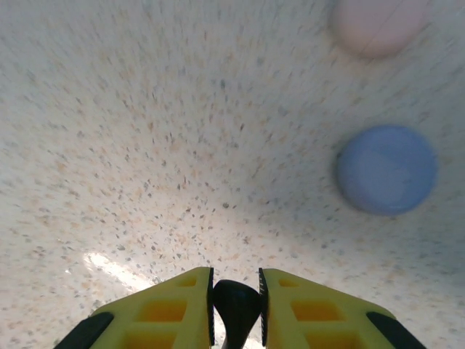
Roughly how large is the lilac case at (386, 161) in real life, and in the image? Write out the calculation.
Real size: about 4.7 cm
Endpoints: (386, 125), (386, 214)
Apparent size = 214 - 125 = 89 px
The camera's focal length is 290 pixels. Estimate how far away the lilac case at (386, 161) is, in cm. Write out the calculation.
Depth = focal length * real size / apparent size = 290 * 4.7 / 89 = 15.3 cm
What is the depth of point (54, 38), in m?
0.186
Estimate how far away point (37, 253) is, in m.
0.180
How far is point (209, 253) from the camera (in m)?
0.172
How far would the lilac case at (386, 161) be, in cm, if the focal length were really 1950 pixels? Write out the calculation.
Depth = focal length * real size / apparent size = 1950 * 4.7 / 89 = 103.0 cm
